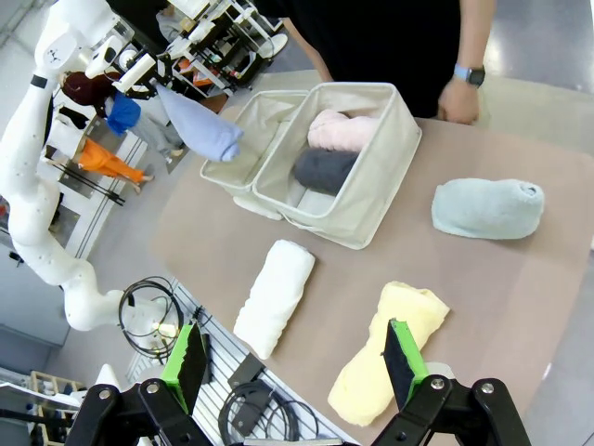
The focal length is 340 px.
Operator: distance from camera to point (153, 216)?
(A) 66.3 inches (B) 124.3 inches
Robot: (B)
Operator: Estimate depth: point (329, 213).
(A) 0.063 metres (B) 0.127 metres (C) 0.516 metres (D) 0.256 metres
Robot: (C)
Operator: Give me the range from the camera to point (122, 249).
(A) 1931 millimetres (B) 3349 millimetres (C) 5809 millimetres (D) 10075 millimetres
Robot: (B)
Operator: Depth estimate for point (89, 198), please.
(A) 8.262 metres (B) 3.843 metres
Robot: (B)
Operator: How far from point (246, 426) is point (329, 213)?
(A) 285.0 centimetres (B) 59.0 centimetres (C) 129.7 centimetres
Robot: (B)
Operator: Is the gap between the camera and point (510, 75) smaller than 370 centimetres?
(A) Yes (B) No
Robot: (A)
